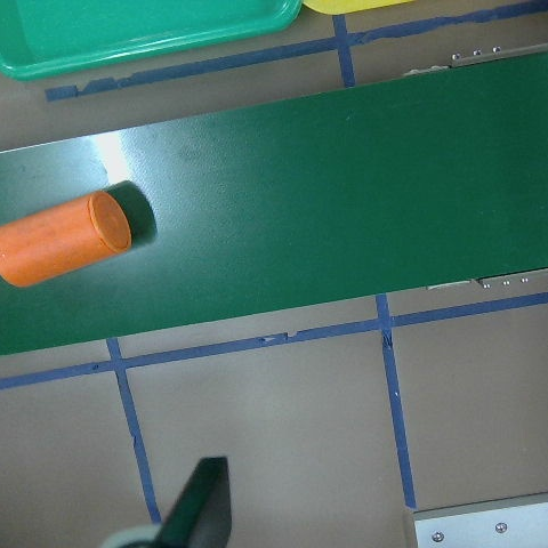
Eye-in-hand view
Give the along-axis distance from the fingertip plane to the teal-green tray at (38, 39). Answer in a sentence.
Measured along the approach axis, the fingertips are short of the teal-green tray at (38, 39) by 29.2 centimeters.
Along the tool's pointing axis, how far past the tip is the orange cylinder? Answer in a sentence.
The fingertips would draw even with the orange cylinder after a forward move of 20.9 centimeters.
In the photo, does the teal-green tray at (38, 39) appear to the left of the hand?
Yes.
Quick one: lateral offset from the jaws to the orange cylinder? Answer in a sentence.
With respect to the gripper tips, the lateral displacement of the orange cylinder is 20.0 centimeters left.
